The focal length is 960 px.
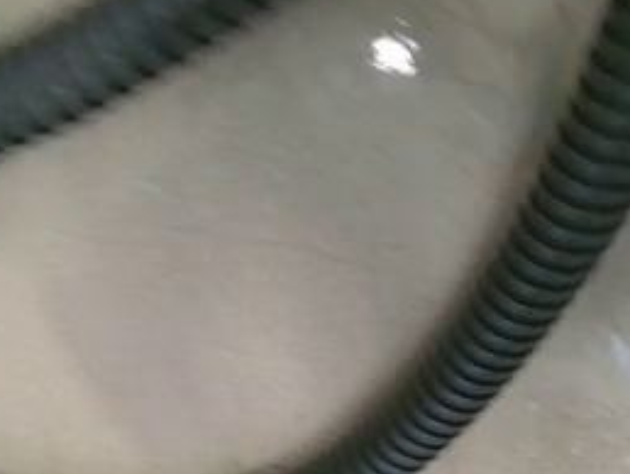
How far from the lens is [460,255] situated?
15.9cm

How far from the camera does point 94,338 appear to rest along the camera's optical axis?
0.183m

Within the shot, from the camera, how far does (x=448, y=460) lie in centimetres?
19.0

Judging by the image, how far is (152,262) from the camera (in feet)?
0.553

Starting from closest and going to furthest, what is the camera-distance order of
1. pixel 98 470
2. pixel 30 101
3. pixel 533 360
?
pixel 30 101 < pixel 533 360 < pixel 98 470

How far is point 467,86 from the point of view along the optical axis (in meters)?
0.140

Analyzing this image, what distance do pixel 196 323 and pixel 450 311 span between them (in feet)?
0.153

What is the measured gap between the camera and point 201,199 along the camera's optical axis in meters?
0.159

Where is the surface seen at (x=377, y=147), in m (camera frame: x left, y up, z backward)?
(-0.009, 0.013, -0.148)

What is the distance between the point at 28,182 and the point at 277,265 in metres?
0.045

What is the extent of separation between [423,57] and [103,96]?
1.77 inches

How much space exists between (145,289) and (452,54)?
0.230 feet

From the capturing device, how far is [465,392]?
16.5cm

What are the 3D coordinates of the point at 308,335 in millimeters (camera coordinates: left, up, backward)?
(1, -18, -174)

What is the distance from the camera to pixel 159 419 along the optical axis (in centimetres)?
19.5

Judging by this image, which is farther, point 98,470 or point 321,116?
point 98,470

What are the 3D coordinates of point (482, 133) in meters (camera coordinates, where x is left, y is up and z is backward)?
(-0.024, 0.015, -0.144)

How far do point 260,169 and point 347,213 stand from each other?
16 mm

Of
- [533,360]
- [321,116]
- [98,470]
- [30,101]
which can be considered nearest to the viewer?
[30,101]

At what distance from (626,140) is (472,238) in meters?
0.034

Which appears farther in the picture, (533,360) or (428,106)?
(533,360)

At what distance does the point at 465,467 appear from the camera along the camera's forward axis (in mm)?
191
